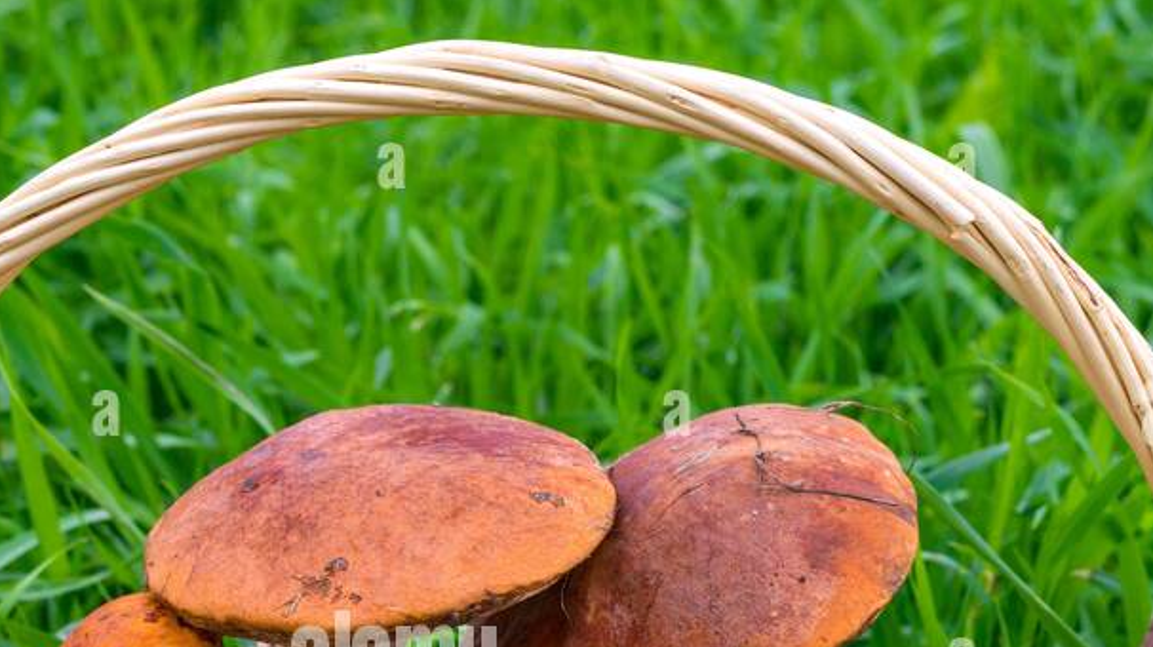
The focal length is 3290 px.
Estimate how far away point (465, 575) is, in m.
0.651
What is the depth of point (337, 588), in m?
0.654
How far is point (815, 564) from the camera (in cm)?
66.3
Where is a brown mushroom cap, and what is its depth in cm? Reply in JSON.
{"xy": [377, 524], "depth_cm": 65.9}
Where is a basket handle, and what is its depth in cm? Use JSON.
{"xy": [415, 90], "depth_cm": 66.1}
